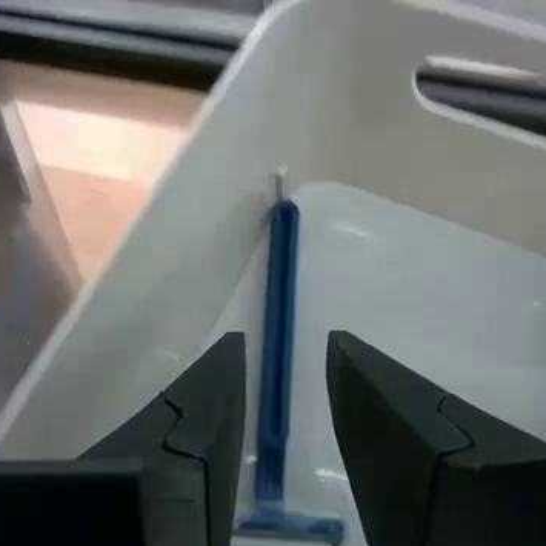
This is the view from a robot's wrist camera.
Input: Fingers closer to the blue razor at (x=282, y=308) or the pale bin at (x=497, y=292)?
Output: blue razor
